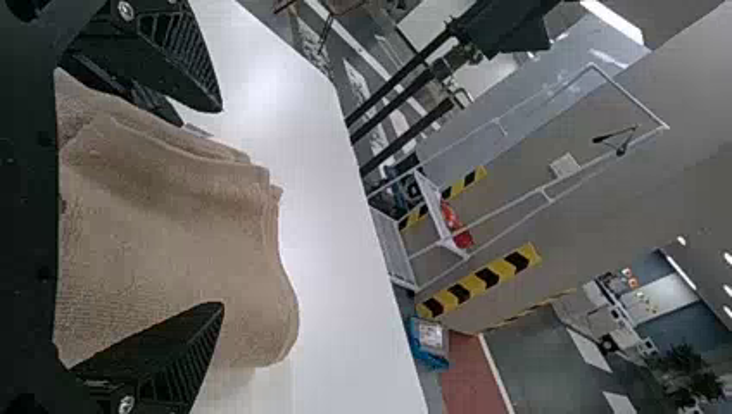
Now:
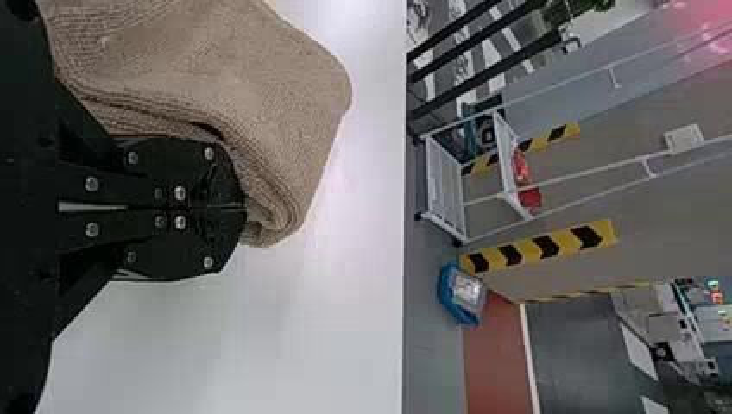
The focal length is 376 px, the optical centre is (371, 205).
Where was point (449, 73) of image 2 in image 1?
[367, 145]
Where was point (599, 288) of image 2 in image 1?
[540, 302]
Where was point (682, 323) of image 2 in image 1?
[614, 313]
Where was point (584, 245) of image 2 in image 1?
[517, 269]
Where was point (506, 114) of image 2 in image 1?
[425, 171]
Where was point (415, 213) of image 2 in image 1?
hidden
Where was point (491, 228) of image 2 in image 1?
[437, 273]
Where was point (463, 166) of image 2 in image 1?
[399, 222]
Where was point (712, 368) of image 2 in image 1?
[650, 347]
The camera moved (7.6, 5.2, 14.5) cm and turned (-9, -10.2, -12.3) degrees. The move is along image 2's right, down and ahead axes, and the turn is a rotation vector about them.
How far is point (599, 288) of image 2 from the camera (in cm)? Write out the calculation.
Match in image 1: (540, 302)
Lens distortion: small
Without the rotation = (540, 302) rotated by (9, 10.2, 12.3) degrees = (599, 290)
Parallax in y = 290 - 288 = 2 px, too small to triangulate
Depth by eye ≈ 228.4 cm
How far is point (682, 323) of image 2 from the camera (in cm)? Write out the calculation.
Match in image 1: (614, 313)
Lens distortion: small
Without the rotation = (614, 313) rotated by (9, 10.2, 12.3) degrees = (680, 322)
Parallax in x = 680 - 682 = -2 px, too small to triangulate
Depth by eye ≈ 691.2 cm
